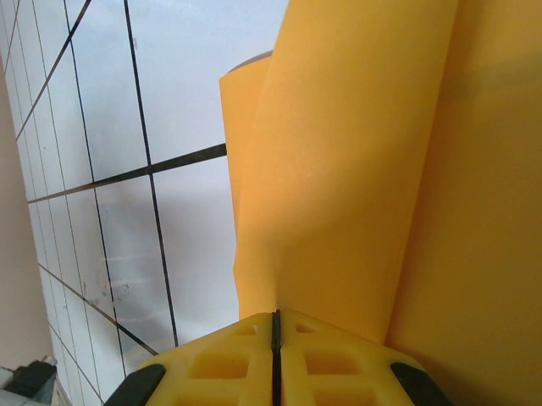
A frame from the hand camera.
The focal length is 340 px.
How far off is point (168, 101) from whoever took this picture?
Looks like 132mm.
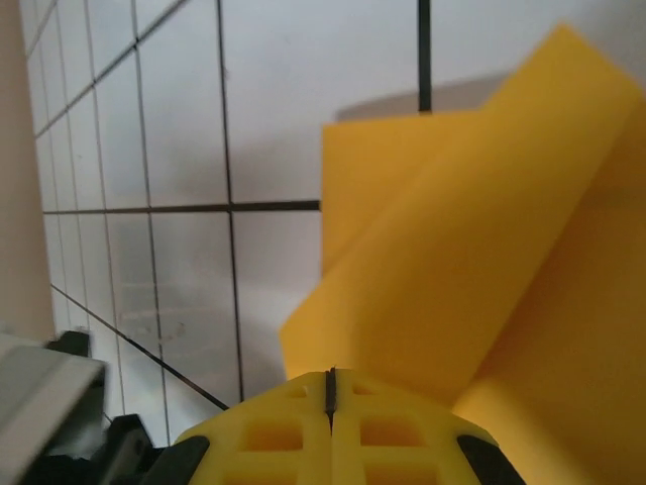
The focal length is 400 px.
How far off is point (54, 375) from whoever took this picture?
Looks like 103mm.
